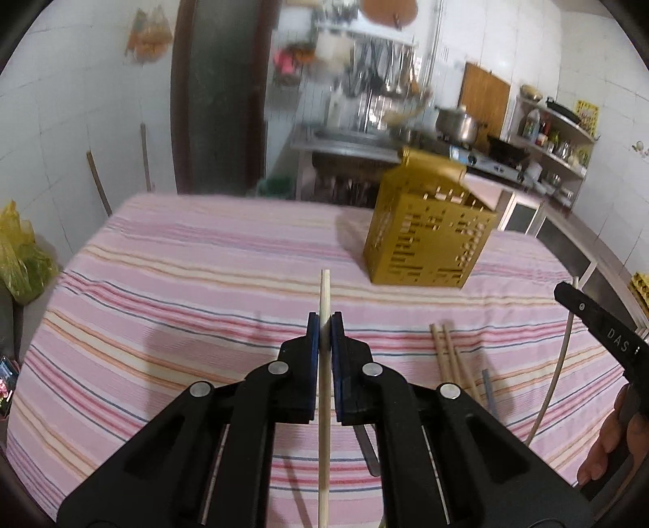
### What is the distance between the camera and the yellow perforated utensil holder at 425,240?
Maybe 0.288 m.

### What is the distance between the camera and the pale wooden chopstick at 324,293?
Maybe 0.133 m.

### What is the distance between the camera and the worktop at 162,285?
Maybe 0.263 m.

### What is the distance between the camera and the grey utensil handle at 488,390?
Maybe 0.205 m.

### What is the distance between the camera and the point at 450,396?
Maybe 0.059 m.

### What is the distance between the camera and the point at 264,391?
Maybe 0.063 m.

